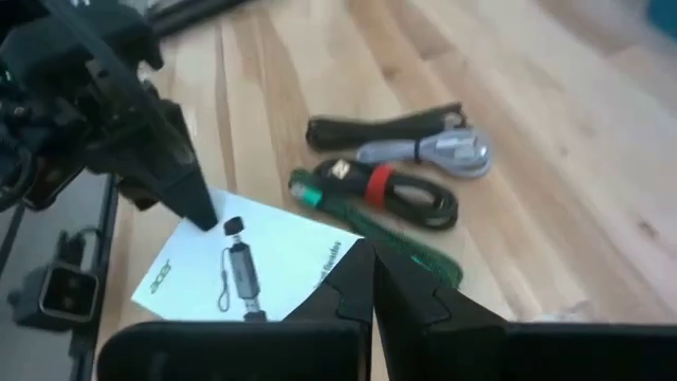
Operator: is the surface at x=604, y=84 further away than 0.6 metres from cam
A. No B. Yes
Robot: A
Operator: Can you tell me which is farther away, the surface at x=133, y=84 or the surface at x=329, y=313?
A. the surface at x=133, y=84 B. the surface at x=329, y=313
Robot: A
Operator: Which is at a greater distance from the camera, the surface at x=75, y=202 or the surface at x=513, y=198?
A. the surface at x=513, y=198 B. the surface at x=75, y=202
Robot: B
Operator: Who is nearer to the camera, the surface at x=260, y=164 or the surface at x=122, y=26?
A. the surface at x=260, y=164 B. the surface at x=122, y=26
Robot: B
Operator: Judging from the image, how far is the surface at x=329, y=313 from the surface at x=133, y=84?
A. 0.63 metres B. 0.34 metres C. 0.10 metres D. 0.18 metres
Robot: D
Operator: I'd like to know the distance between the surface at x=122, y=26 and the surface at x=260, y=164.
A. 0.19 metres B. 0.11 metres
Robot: A
